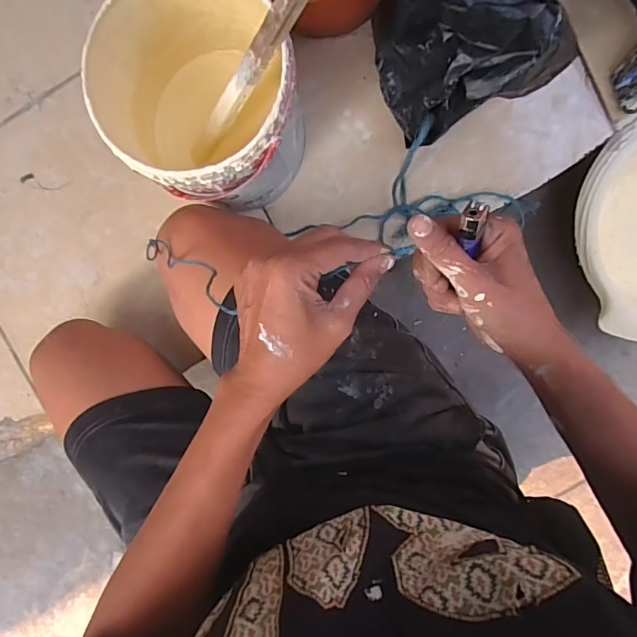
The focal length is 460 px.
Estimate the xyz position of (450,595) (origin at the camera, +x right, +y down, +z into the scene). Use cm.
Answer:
(6.8, 14.3, 23.2)

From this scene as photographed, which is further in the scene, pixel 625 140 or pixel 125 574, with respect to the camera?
pixel 625 140

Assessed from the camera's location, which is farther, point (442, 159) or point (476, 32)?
point (442, 159)

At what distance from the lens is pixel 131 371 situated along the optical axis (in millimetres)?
521

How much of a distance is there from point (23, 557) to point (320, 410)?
701 mm

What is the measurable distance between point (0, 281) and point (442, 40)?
0.624m

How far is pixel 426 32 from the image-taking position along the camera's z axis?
1.502 feet

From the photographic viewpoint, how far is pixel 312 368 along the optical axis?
29.3 cm

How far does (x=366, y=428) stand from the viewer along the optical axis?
16.88 inches

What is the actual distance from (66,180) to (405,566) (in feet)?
2.013

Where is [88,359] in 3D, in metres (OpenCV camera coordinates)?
(-0.261, 0.048, 0.511)

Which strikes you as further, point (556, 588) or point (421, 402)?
point (421, 402)

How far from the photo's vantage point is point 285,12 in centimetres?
35.9

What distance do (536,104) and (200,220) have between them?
1.350 feet

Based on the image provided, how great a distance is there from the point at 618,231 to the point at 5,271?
87.7 centimetres

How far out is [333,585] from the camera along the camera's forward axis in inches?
9.52

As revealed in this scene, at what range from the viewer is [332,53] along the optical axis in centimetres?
57.5

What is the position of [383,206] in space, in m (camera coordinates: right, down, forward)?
(0.078, -0.135, 0.580)

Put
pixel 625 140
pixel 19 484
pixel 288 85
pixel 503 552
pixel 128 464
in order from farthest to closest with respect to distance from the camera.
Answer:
1. pixel 19 484
2. pixel 625 140
3. pixel 128 464
4. pixel 288 85
5. pixel 503 552

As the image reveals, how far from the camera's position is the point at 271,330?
0.926 ft

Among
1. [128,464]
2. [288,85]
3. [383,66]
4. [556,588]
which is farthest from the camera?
[383,66]

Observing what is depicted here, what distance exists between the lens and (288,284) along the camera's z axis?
27.4 cm
